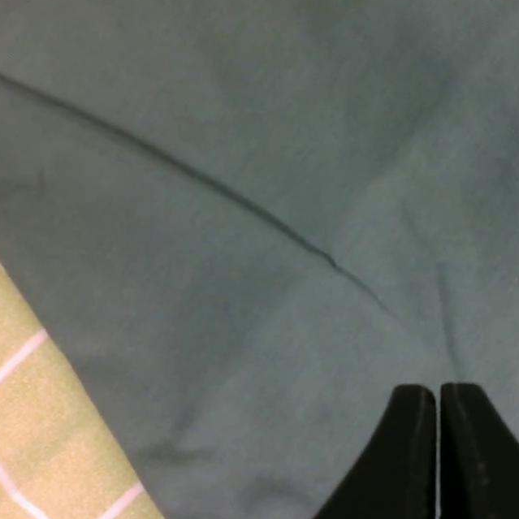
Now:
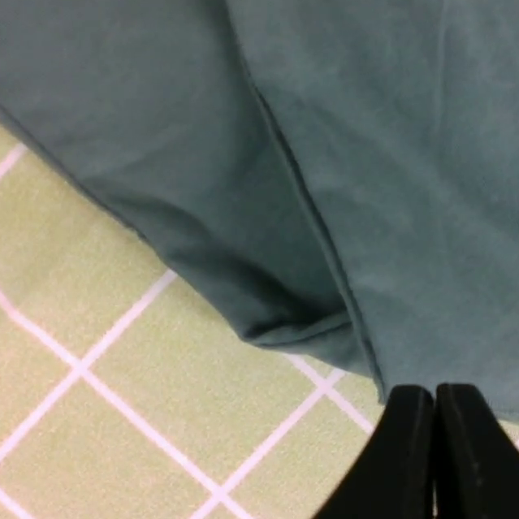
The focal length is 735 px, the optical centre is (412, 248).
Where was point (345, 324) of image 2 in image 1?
hidden
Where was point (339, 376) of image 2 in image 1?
hidden
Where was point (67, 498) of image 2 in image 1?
out of view
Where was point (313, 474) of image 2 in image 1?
out of view
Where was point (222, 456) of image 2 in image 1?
out of view
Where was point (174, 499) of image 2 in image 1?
out of view
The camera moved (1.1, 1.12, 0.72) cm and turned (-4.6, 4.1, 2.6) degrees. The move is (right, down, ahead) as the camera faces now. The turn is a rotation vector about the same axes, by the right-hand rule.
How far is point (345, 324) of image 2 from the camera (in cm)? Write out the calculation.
Match in image 1: hidden, so can't triangulate
Depth ≈ 19.3 cm
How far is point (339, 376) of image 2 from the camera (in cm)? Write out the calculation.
Match in image 1: hidden, so can't triangulate
Depth ≈ 19.5 cm
